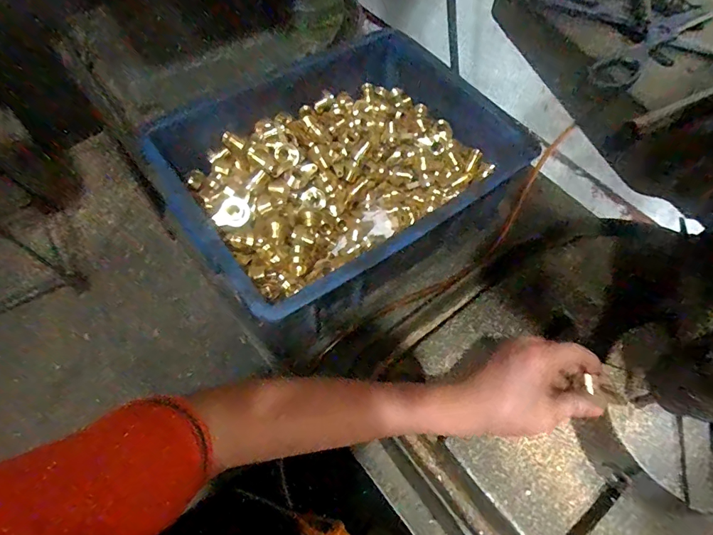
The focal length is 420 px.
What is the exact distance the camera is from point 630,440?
357mm

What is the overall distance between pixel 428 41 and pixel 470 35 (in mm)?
283

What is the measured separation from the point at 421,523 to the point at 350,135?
1.598ft

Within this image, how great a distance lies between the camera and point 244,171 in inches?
20.76

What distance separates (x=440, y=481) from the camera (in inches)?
17.04

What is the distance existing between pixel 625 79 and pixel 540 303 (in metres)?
0.250

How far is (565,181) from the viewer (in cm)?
134.3

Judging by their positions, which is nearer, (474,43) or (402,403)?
(402,403)

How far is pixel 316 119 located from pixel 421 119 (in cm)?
15.4

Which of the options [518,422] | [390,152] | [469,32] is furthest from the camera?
[469,32]

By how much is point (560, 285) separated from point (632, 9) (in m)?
0.295

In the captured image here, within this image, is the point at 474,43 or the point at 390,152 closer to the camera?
the point at 390,152

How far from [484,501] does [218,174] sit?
1.575 feet

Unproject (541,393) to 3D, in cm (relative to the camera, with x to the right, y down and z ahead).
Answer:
(14.5, 9.9, 33.3)

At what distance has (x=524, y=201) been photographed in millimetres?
650

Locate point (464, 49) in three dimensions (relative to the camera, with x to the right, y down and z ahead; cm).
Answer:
(34.0, -68.7, 133.5)

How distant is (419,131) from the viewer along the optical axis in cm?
60.6

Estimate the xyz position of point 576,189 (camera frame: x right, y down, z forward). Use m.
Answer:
(0.689, -0.244, 1.326)

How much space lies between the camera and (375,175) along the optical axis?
603mm

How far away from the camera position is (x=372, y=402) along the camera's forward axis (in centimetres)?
35.0

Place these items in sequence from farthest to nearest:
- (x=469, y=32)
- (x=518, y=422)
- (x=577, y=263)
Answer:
(x=469, y=32) → (x=577, y=263) → (x=518, y=422)

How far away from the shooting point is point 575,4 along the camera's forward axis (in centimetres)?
40.0

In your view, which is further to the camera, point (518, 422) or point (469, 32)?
point (469, 32)
